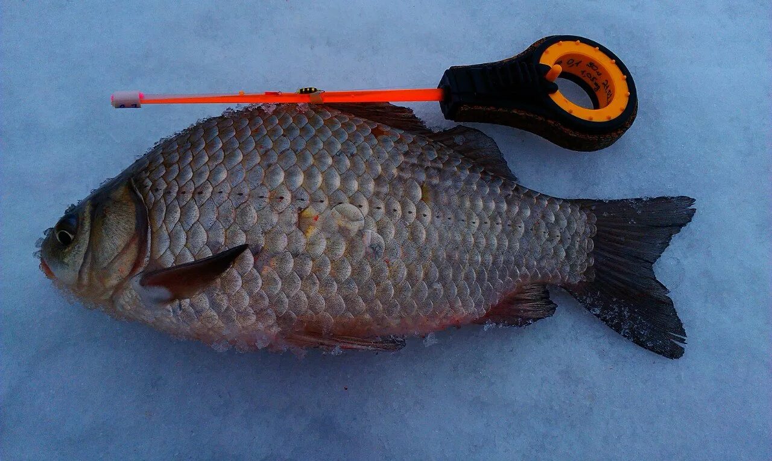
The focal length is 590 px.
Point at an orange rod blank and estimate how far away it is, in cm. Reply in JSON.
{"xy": [281, 97], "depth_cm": 28.4}
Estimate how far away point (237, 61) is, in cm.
32.9
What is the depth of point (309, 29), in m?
0.335
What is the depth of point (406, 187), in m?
0.258
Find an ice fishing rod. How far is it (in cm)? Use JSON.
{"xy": [493, 93], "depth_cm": 28.5}
